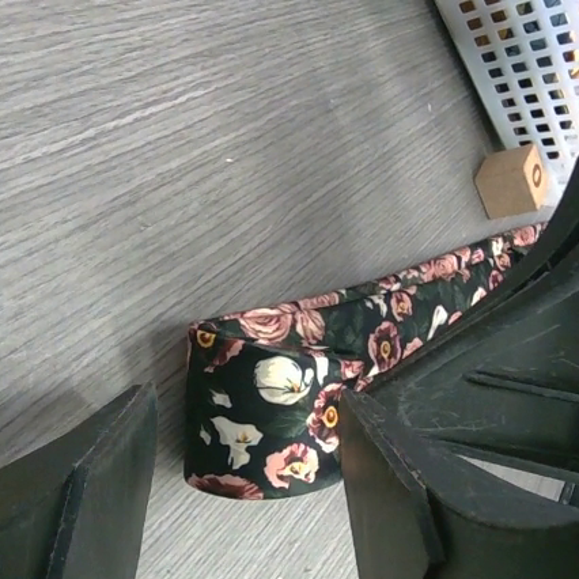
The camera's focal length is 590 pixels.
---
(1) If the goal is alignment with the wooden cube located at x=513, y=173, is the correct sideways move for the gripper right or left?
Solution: right
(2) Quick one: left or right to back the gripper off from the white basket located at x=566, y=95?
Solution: left
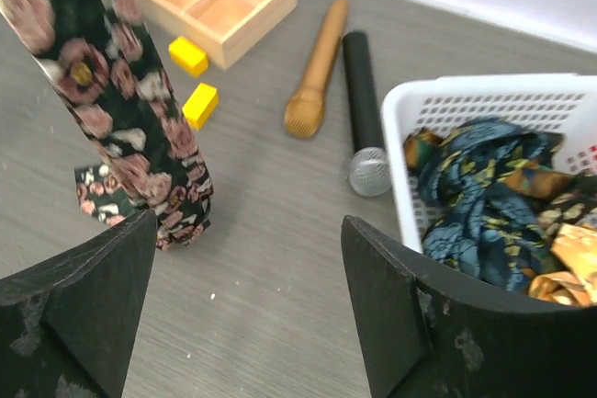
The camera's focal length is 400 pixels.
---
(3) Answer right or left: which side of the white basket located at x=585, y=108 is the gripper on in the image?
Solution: left
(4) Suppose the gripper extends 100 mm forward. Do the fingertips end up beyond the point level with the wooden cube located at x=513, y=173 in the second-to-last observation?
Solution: no
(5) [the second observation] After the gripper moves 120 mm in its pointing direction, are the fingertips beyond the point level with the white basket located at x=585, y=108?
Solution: no
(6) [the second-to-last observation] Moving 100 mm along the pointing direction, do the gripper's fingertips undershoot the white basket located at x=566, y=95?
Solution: yes
